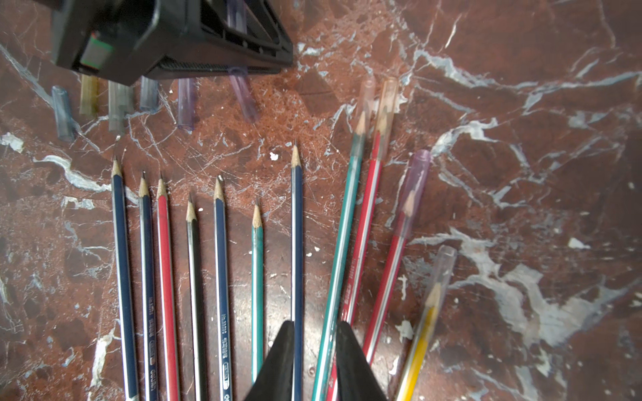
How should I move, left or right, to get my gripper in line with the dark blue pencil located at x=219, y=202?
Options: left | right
left
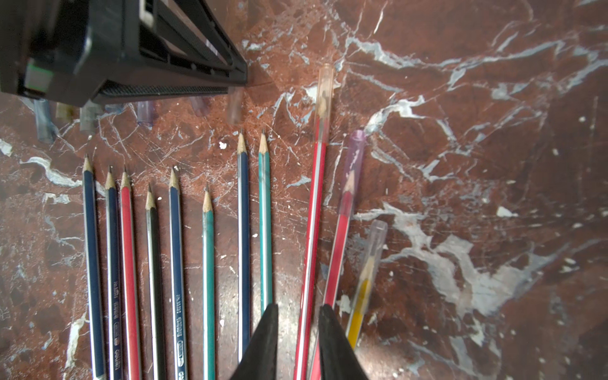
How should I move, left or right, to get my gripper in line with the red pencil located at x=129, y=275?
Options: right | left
left
